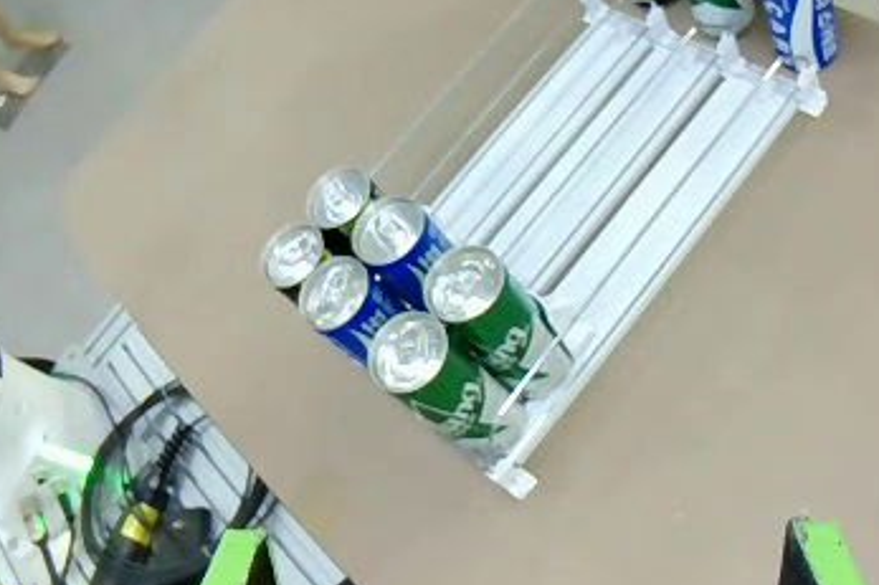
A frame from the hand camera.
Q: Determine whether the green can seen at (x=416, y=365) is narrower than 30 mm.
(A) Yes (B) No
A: (B)
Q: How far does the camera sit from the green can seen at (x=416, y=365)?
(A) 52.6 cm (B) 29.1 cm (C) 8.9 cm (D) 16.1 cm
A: (A)
